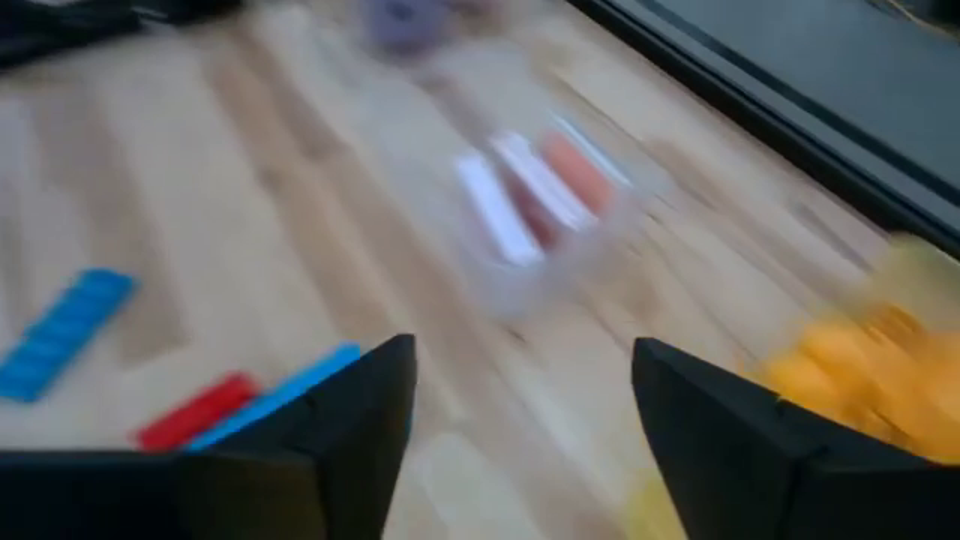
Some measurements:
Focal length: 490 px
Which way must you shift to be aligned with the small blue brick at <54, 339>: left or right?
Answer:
left
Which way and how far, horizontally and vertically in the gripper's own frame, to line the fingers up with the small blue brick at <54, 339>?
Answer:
left: 11.6in, down: 3.9in
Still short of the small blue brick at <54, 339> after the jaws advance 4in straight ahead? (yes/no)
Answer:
yes
